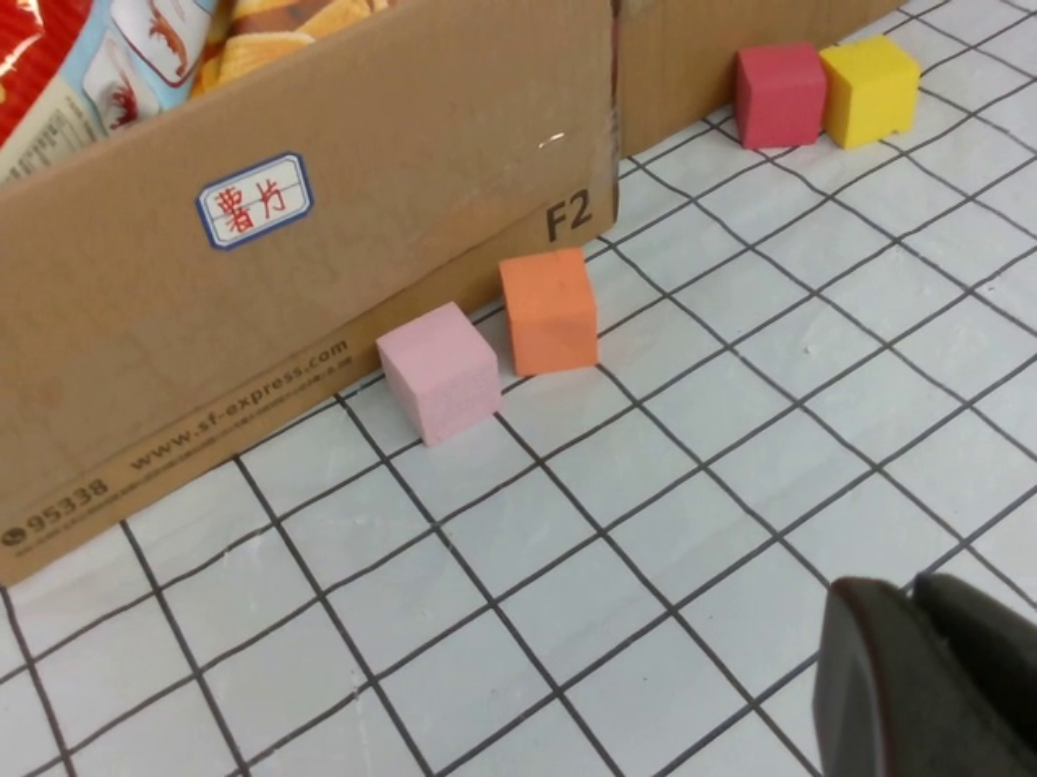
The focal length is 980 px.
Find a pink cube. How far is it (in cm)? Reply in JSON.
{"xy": [438, 360], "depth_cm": 37.7}
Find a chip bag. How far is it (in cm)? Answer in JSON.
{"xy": [88, 65], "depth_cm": 33.9}
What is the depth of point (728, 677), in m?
0.323
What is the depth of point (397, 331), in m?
0.388
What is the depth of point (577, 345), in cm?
40.1
